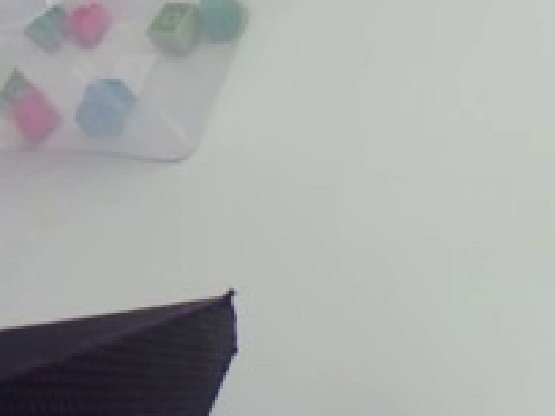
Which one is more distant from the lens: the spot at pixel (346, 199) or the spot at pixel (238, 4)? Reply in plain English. Probably the spot at pixel (238, 4).
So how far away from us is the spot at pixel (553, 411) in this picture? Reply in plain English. Looks like 250 mm.
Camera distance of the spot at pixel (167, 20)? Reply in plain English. I'd estimate 362 mm.
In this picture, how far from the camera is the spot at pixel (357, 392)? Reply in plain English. Roughly 291 mm.
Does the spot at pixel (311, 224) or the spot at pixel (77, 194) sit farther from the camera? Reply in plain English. The spot at pixel (77, 194) is further away.
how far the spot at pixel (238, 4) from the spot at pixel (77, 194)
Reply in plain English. Just about 178 mm.
